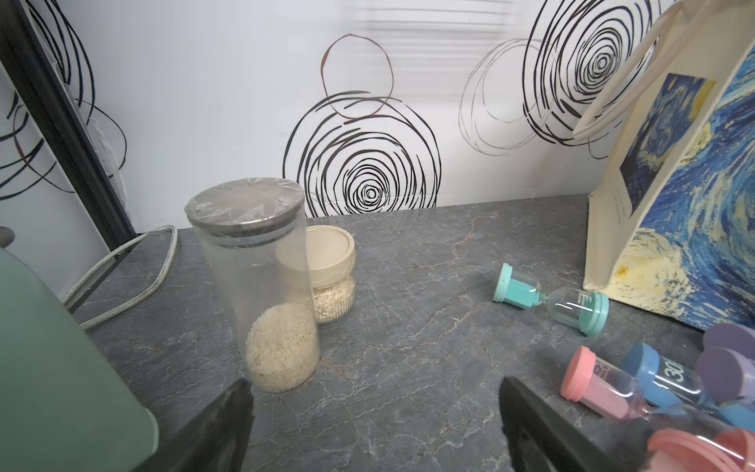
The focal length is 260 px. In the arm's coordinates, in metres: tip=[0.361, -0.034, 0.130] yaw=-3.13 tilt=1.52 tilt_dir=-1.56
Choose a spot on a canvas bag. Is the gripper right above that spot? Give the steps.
Canvas bag: at (669, 259)
Where the gripper would land: below the image
Offset right in the image ≈ 0.335 m
Offset up in the image ≈ 0.188 m
Image right, in the arm's axes = (cos(yaw), sin(yaw)) = (cos(-3.13), sin(-3.13)) = (-1.000, -0.012)
Image up, in the arm's axes = (-sin(yaw), cos(yaw)) = (0.012, -1.000)
Move = offset right * image right + offset up * image up = 0.335 * (-1.000, -0.012) + 0.188 * (0.012, -1.000) = (-0.333, -0.192) m
Goal = tip + move = (0.361, -0.034) + (-0.333, -0.192) = (0.028, -0.226) m
Length of the move = sqrt((-0.333)^2 + (-0.192)^2) = 0.384 m
Lined up (within 0.02 m)? 0.384 >= 0.02, so no
